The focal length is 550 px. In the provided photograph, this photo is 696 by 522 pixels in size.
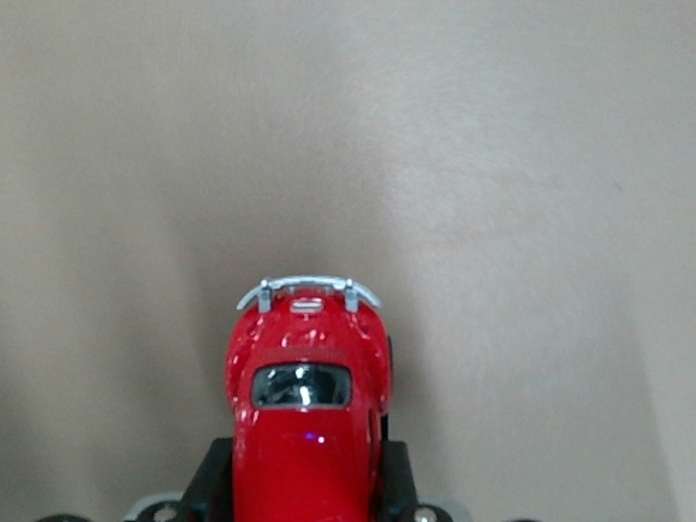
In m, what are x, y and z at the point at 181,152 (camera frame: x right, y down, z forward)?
(-0.063, -0.041, 0.207)

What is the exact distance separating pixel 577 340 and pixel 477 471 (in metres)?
0.07

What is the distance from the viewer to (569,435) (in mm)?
214

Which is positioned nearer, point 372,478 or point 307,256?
point 372,478

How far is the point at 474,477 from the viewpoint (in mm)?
217

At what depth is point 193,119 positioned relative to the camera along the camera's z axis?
0.675ft

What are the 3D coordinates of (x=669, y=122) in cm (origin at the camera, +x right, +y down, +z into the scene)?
(12.0, -5.1, 20.3)

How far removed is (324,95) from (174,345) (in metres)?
0.11

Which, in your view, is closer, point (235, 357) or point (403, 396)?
point (235, 357)

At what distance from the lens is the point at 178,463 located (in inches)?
8.58

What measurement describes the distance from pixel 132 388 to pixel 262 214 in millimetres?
87

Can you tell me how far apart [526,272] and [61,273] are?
0.18m

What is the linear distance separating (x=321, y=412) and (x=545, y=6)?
0.17 meters

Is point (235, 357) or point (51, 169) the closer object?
point (235, 357)

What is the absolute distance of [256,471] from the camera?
129 millimetres

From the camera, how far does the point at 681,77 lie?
202 mm

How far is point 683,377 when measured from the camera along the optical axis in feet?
0.69

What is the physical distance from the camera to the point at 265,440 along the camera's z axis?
130 mm

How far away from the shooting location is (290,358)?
136mm

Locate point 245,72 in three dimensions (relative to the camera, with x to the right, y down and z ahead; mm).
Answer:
(-38, -69, 204)

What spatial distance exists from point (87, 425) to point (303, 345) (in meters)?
0.13
